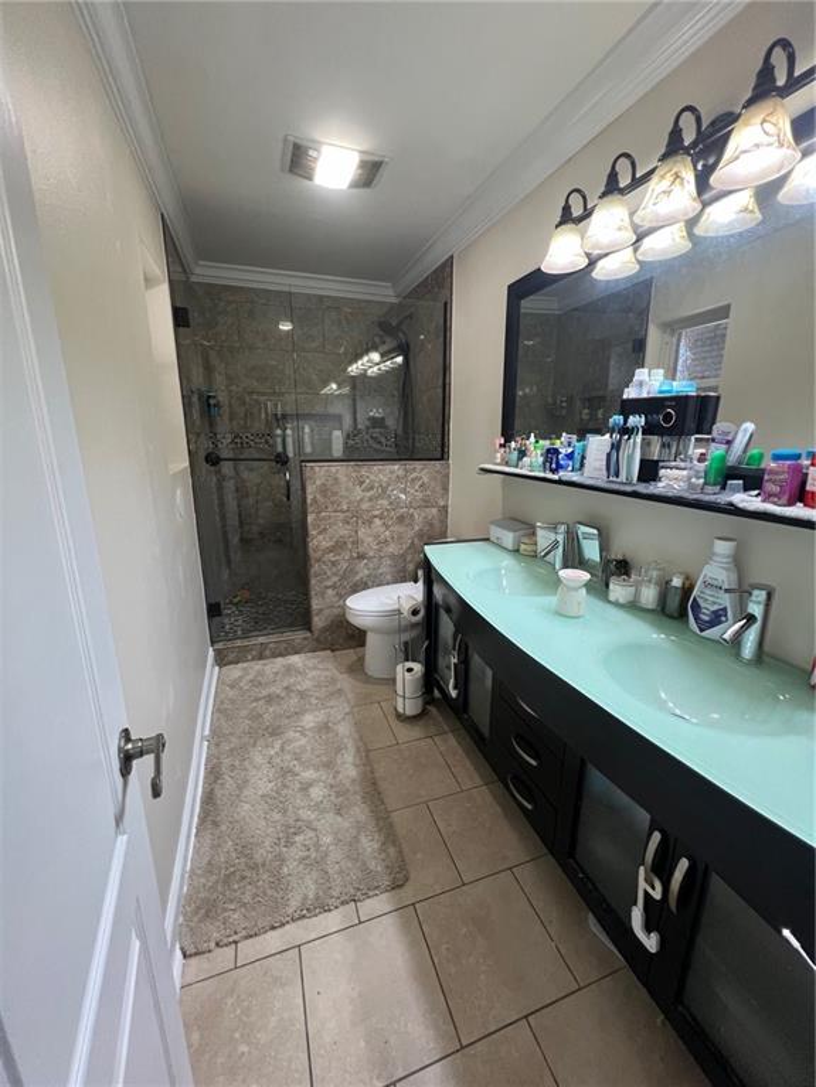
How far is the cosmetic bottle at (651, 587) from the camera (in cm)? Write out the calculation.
Edge pixels: (652, 563), (649, 611)
Physical size ≈ 14.9 cm
Apparent size = √((652 - 649)² + (611 - 563)²) = 48 px
Focal length ≈ 430 px
Depth = focal length · physical size / apparent size = 430 · 14.9 / 48 = 133.5 cm
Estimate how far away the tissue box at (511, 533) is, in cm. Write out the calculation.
Edge pixels: (488, 535), (534, 535)
Physical size ≈ 21.3 cm
Apparent size = 534 - 488 = 46 px
Depth = focal length · physical size / apparent size = 430 · 21.3 / 46 = 199.1 cm
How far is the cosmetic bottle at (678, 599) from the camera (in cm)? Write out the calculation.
Edge pixels: (680, 573), (670, 618)
Physical size ≈ 13.7 cm
Apparent size = √((680 - 670)² + (618 - 573)²) = 46 px
Depth = focal length · physical size / apparent size = 430 · 13.7 / 46 = 128.1 cm
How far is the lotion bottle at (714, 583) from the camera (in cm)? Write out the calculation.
Edge pixels: (715, 538), (715, 640)
Physical size ≈ 27.3 cm
Apparent size = 640 - 538 = 102 px
Depth = focal length · physical size / apparent size = 430 · 27.3 / 102 = 115.1 cm
